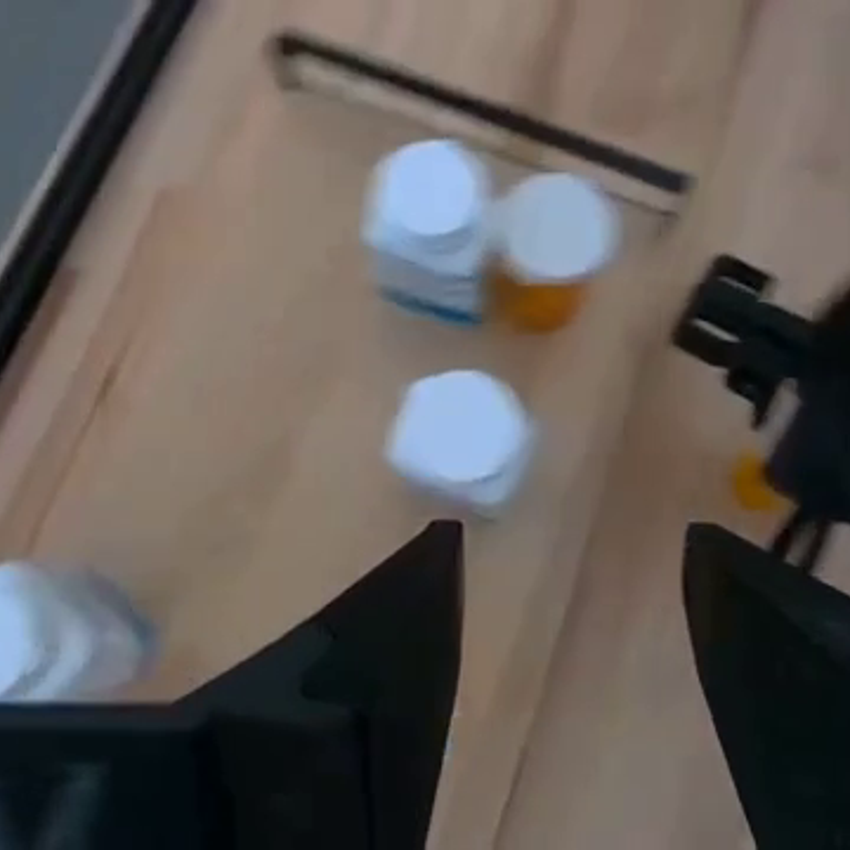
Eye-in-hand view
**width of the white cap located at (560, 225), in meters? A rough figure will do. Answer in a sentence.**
To fit around the white cap located at (560, 225), the fingers should spread 0.05 meters.

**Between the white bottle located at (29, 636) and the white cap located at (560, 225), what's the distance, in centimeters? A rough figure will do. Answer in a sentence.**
The distance separating the white bottle located at (29, 636) and the white cap located at (560, 225) is roughly 23 centimeters.

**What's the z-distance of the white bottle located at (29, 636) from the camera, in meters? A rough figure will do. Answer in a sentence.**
The white bottle located at (29, 636) appears at a camera distance of 0.23 meters.

